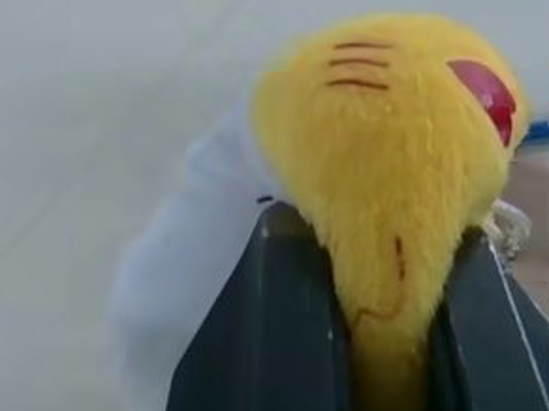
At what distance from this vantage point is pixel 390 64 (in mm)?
86

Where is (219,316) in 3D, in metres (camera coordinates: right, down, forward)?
(-0.005, 0.010, 0.067)

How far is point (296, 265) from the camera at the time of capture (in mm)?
70

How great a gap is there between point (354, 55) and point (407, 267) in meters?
0.032

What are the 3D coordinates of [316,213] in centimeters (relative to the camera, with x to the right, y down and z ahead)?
(0.4, 0.1, 7.5)

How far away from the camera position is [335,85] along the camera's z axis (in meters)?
0.084

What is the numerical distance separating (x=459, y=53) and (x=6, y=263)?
10.54 inches

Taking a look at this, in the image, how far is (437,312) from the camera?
66 millimetres

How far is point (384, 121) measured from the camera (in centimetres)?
7.6

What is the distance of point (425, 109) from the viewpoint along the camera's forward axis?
0.255 ft

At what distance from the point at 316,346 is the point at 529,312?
0.020 meters

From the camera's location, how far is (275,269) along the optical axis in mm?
69

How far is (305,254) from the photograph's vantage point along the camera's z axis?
71mm

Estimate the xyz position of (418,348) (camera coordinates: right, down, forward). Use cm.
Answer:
(1.3, 1.2, 6.5)

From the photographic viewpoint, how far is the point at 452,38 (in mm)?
96
